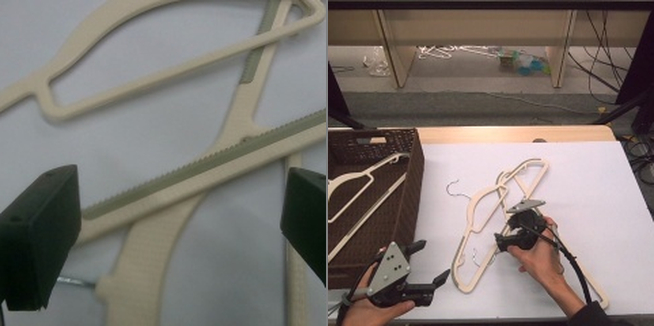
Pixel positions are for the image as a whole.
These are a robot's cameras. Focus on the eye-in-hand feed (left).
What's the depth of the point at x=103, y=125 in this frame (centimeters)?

14.0 cm

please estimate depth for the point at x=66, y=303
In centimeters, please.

11.1 cm

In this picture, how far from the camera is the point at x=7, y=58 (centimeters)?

15.6 cm

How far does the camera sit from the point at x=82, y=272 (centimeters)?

11.5 cm

